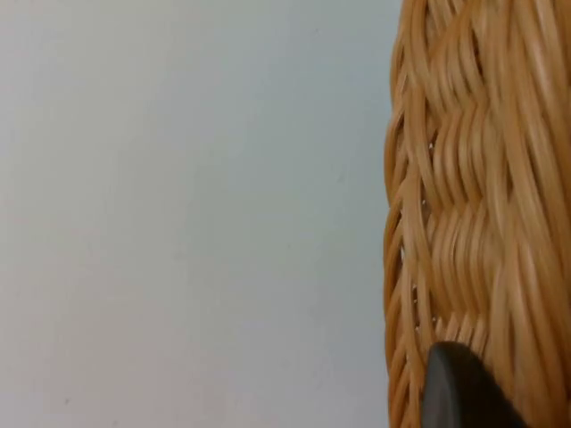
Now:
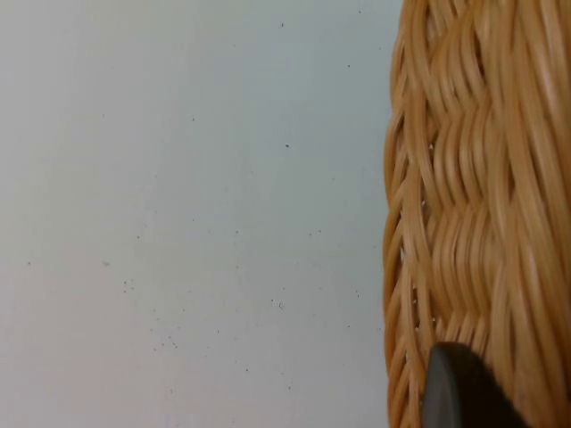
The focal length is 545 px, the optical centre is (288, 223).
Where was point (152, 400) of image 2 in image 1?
[188, 382]
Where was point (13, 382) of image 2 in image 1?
[78, 347]
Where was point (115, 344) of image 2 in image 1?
[165, 328]
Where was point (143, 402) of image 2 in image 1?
[180, 382]
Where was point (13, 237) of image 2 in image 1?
[96, 224]
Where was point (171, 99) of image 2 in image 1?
[243, 124]
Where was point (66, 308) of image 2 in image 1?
[129, 290]
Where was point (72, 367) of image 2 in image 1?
[127, 342]
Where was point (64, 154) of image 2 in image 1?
[146, 159]
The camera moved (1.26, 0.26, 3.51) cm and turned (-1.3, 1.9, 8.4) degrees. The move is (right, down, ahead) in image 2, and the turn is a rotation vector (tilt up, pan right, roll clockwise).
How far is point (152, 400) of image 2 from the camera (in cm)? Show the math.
Same point in image 1: (188, 382)
Lens distortion: small
Without the rotation = (188, 382) rotated by (1.3, -1.9, -8.4) degrees = (193, 384)
Parallax in x = 193 - 152 = 41 px
Pixels from centre = 193 - 288 = -95 px
Depth = (focal length × move right - pixels from centre × move ahead) / parallax = (545 × 1.26 - (-95) × 3.51) / 41 = (686.7 - (-333.45)) / 41 = 1020.15 / 41 = 24.9 cm
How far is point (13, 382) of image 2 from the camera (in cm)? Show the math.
Same point in image 1: (78, 347)
Lens distortion: small
Without the rotation = (78, 347) rotated by (1.3, -1.9, -8.4) degrees = (78, 366)
Parallax in x = 78 - 13 = 65 px
Pixels from centre = 78 - 288 = -210 px
Depth = (focal length × move right - pixels from centre × move ahead) / parallax = (545 × 1.26 - (-210) × 3.51) / 65 = (686.7 - (-737.1)) / 65 = 1423.8 / 65 = 21.9 cm
